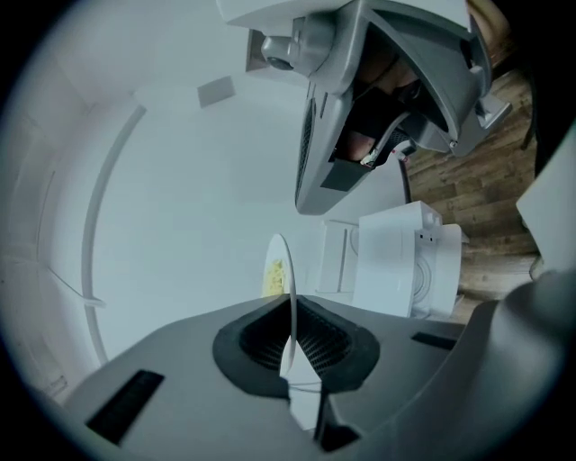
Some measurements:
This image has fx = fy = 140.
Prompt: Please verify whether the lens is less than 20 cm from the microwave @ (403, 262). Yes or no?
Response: No.

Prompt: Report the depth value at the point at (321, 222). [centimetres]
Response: Approximately 65.5 cm.

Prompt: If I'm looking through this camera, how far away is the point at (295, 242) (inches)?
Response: The camera is 24.2 in from the point at (295, 242).

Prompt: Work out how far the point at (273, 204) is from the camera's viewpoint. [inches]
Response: 24.0 in from the camera.

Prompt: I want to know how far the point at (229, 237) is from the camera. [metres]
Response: About 0.549 m.

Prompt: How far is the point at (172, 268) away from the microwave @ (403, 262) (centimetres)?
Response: It's about 91.6 cm.

